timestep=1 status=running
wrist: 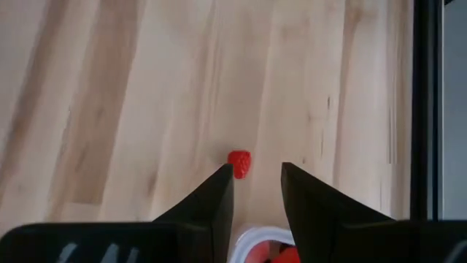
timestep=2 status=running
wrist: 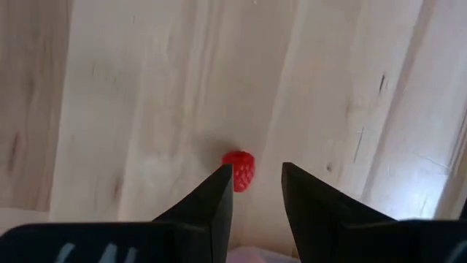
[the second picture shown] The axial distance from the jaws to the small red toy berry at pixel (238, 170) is 3.9 cm.
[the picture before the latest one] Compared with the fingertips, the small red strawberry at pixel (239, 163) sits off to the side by 1.0 cm to the left.
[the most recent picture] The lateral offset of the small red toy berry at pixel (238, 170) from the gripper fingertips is 1.0 cm to the left.
